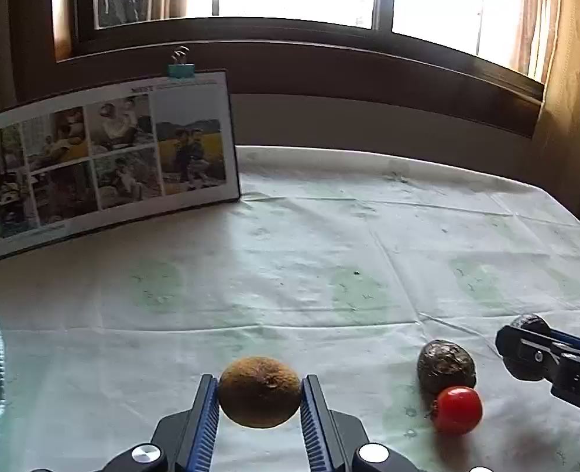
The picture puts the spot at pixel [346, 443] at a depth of 7.7 centimetres.
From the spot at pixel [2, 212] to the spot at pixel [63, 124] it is 10.3 centimetres.
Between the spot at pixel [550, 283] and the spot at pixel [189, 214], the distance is 38.9 centimetres.
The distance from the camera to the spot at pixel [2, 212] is 26.3 centimetres.
